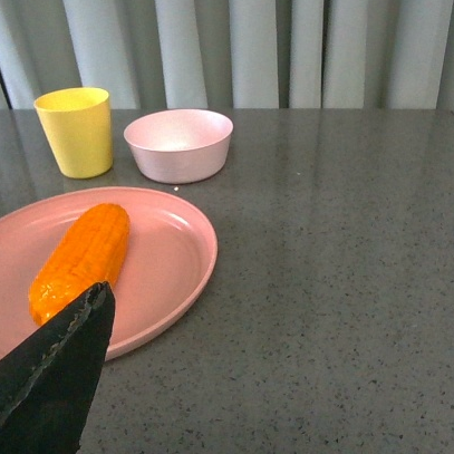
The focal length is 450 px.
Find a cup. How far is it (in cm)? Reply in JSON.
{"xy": [75, 132], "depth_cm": 46.0}
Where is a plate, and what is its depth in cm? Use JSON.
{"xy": [165, 264], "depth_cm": 35.5}
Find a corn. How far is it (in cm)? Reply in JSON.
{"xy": [81, 258], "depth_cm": 29.6}
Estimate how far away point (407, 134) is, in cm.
60.1
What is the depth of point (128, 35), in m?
0.660
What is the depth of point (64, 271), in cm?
28.0
